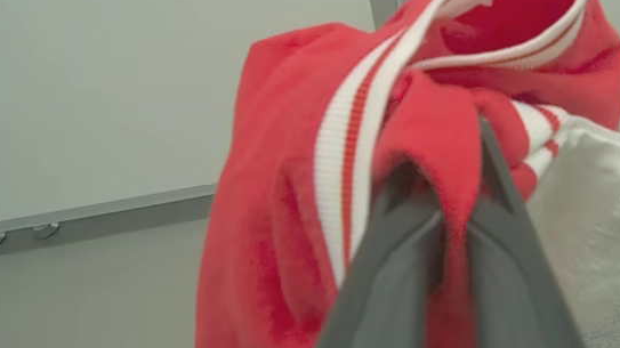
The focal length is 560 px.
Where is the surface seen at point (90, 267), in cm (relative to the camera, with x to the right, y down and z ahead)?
(-31.8, 13.3, 94.6)

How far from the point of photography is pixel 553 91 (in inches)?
4.87

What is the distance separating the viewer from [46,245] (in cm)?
101.4

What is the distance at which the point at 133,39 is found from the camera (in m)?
0.763

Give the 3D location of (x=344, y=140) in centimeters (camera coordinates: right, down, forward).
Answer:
(0.6, -0.6, 10.2)

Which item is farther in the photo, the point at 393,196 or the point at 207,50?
the point at 207,50

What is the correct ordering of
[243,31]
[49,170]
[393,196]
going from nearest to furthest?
[393,196]
[243,31]
[49,170]

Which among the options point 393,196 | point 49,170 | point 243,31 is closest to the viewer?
point 393,196

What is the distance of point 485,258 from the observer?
0.073m

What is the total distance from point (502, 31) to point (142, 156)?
808 millimetres

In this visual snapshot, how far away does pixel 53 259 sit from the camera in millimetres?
982

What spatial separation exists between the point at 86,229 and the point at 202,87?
36.3 cm

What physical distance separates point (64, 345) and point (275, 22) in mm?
501

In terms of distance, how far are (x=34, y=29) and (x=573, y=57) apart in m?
0.769

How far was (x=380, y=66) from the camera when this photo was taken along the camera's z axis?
107 mm

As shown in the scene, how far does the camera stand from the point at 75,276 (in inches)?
36.95

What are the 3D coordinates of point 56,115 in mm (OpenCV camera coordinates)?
(-338, -83, 838)

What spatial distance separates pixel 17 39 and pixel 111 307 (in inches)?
14.86

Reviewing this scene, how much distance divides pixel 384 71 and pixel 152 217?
0.932 metres

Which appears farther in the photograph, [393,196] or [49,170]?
[49,170]

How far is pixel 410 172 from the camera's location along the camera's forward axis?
3.64 inches

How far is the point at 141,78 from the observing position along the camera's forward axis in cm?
79.8
